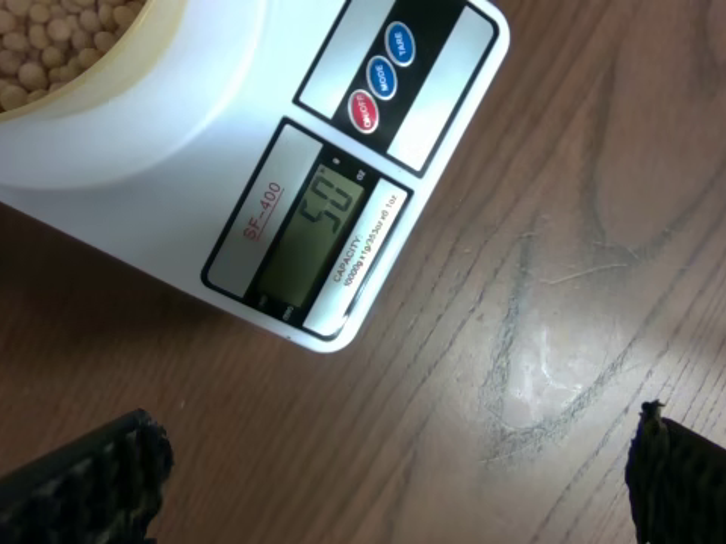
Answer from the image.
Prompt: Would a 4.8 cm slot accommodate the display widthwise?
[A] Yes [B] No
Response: A

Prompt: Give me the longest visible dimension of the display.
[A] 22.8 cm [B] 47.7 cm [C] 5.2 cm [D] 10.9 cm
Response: C

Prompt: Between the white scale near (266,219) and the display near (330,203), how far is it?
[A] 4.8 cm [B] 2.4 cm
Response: B

